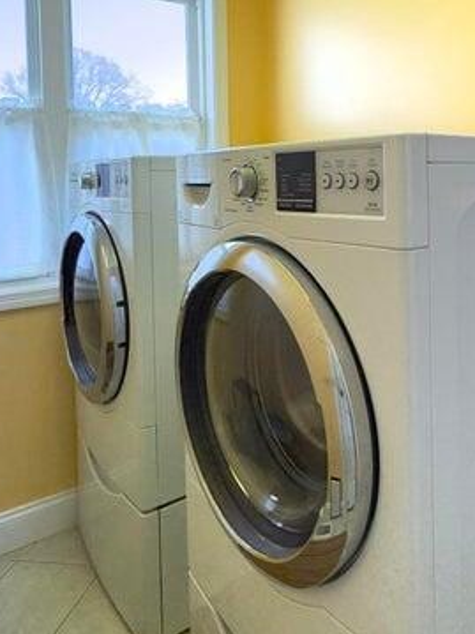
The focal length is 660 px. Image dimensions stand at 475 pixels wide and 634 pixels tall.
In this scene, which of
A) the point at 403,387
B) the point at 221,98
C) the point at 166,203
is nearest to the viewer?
the point at 403,387

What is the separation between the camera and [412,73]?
198cm

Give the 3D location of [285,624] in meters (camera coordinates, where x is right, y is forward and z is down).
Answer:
(0.08, 1.07, 0.51)

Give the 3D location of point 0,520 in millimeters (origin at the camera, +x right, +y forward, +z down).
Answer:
(-815, 2386, 709)

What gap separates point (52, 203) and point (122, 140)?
36 centimetres

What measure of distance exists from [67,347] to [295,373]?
1224mm

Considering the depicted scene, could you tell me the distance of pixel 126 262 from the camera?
174cm

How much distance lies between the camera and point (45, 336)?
2.42 meters

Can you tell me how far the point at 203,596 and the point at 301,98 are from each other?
1921 millimetres

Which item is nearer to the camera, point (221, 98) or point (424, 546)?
point (424, 546)

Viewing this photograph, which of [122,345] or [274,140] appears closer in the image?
[122,345]

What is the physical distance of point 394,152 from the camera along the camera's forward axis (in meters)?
0.79

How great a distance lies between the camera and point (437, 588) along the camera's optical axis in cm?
86

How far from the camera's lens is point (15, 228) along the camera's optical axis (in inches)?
92.8

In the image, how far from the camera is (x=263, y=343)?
1165 millimetres

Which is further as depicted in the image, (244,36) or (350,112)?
(244,36)

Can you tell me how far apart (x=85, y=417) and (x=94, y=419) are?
11cm

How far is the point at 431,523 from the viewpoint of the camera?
0.85m

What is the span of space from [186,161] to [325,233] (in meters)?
0.48

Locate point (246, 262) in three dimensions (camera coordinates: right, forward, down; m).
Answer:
(0.02, 1.02, -0.08)

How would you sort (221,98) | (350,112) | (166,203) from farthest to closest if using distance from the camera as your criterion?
(221,98) → (350,112) → (166,203)

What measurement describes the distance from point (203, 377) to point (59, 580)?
50.8 inches

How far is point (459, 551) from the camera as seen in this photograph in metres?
0.89
